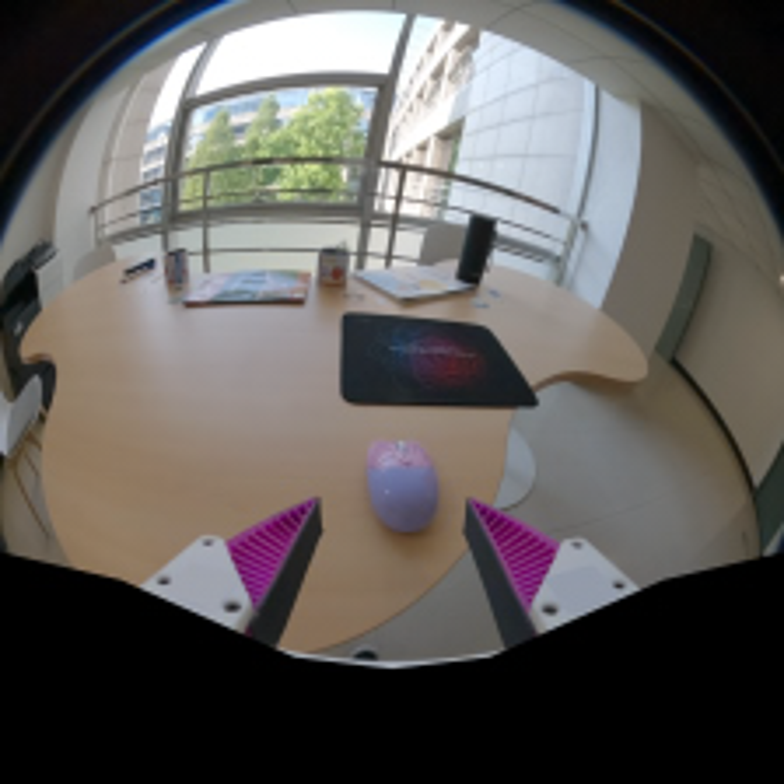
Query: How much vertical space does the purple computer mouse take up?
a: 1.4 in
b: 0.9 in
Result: a
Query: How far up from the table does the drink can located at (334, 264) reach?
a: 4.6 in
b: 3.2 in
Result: b
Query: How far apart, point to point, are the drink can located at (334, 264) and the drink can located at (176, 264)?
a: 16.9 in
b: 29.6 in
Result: a
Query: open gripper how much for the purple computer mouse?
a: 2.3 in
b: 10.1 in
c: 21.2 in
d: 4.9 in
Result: a
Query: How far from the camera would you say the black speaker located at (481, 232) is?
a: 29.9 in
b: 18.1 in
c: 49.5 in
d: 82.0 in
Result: a
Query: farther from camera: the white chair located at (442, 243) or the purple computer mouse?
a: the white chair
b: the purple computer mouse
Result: a
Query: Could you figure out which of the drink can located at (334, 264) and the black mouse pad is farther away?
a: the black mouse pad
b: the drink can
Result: b
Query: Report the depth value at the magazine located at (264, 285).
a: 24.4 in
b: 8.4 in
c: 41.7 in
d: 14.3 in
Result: a
